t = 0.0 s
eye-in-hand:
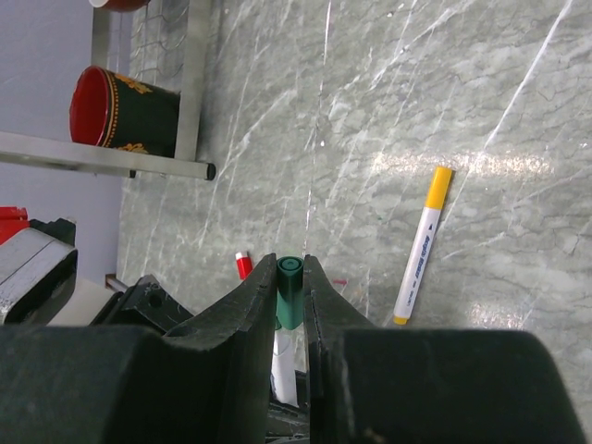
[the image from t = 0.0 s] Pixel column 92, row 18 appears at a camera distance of 65.4 centimetres.
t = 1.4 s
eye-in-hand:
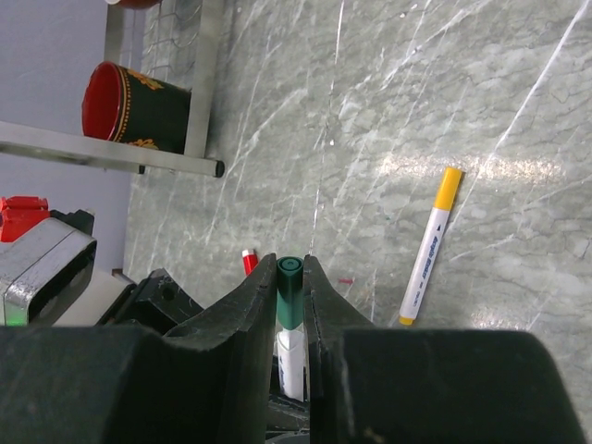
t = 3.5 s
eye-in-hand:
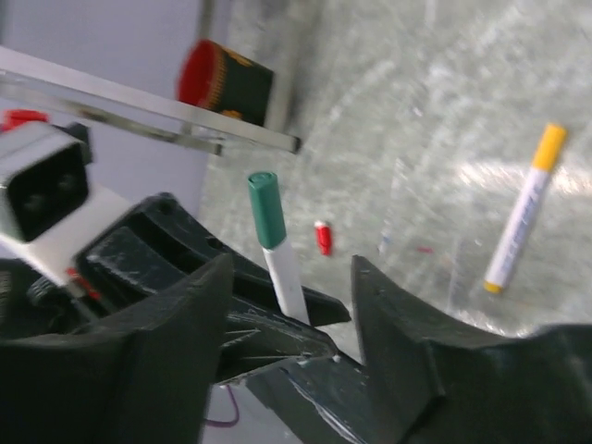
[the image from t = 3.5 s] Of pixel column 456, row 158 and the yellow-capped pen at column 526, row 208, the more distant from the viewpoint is pixel column 456, row 158.
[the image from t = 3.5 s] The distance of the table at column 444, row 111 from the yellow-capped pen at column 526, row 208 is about 11.6 centimetres.
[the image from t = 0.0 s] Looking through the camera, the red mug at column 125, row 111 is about 40.1 centimetres away.
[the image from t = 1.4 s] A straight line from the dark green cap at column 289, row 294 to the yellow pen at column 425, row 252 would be 15.6 centimetres long.
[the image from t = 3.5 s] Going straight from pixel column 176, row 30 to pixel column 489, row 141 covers 65.7 centimetres.
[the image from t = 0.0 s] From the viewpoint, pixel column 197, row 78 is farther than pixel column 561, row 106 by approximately 25.3 centimetres.
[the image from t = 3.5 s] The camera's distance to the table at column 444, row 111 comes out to 31.9 centimetres.
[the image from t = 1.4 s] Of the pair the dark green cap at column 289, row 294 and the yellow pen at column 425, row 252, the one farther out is the yellow pen.
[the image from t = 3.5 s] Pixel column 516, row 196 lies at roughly 26.4 centimetres from the camera.
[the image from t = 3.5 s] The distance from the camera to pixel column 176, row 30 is 70.6 centimetres.
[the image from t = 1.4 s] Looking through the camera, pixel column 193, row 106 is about 45.8 centimetres away.
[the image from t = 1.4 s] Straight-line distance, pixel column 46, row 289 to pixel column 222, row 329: 11.4 centimetres.
